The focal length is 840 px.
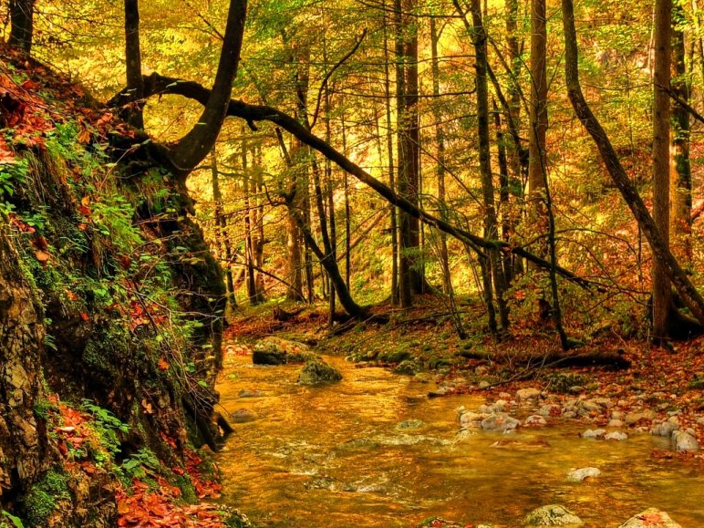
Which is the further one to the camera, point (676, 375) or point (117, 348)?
point (676, 375)

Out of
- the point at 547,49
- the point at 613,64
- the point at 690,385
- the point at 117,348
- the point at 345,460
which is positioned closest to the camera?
the point at 117,348

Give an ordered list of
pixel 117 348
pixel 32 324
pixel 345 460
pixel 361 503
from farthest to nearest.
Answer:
pixel 345 460, pixel 361 503, pixel 117 348, pixel 32 324

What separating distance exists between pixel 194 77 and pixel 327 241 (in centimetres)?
554

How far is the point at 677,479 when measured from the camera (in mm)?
9542

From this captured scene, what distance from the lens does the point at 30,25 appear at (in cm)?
1043

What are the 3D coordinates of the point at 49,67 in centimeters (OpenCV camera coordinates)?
(-335, -213, 995)

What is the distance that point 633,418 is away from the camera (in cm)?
1231

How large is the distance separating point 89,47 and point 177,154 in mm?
6662

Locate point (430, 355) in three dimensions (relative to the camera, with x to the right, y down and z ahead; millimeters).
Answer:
(1833, 2132, 19171)

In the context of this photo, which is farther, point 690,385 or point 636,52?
point 636,52

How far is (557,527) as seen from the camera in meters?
8.20

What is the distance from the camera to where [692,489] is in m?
9.11

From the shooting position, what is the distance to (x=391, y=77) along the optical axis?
2792cm

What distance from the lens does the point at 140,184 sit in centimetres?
1048

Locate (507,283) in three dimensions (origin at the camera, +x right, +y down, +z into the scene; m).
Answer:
(3.47, 0.47, 18.60)

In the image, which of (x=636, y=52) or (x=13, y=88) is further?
(x=636, y=52)

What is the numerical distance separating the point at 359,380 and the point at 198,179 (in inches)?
743

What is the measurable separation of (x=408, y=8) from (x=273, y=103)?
18.0 feet

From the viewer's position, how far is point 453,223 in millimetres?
18143

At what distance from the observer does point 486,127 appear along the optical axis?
18.2 meters

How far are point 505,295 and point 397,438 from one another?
6143 mm

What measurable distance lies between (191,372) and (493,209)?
8.92 m
